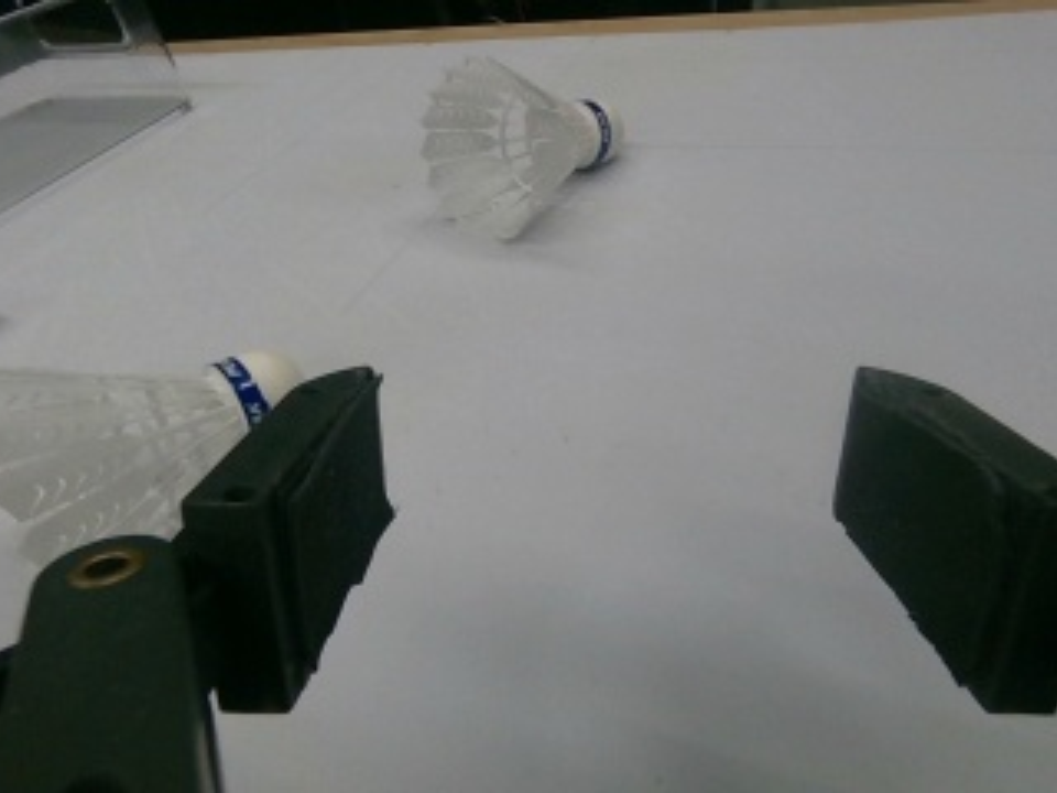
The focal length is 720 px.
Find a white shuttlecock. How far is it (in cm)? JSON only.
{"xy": [513, 140], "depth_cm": 26.8}
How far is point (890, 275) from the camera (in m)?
0.22
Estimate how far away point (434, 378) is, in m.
0.21
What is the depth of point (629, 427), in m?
0.19
